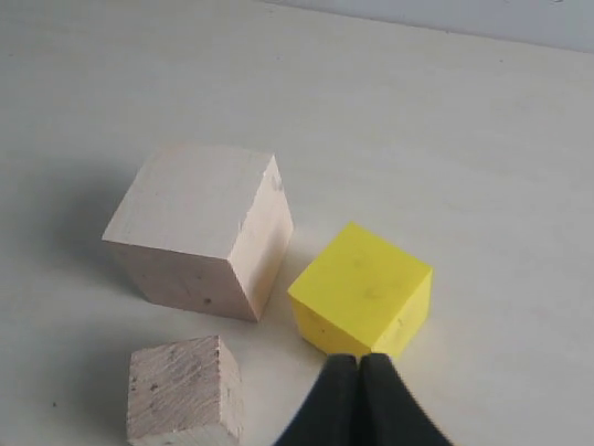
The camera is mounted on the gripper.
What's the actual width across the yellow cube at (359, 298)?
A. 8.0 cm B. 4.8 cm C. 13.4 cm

A

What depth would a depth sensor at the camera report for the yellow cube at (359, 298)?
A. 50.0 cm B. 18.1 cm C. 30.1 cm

C

